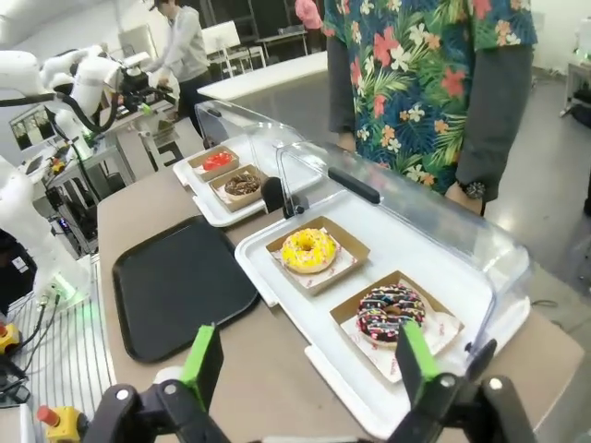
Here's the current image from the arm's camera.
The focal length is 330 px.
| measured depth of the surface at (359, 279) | 0.530 metres. |
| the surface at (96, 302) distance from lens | 0.793 metres. |
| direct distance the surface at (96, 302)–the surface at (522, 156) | 2.713 metres. |
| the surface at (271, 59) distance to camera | 4.271 metres. |
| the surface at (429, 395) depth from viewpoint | 0.081 metres. |
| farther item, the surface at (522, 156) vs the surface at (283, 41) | The surface at (283, 41). |
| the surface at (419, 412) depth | 0.075 metres. |
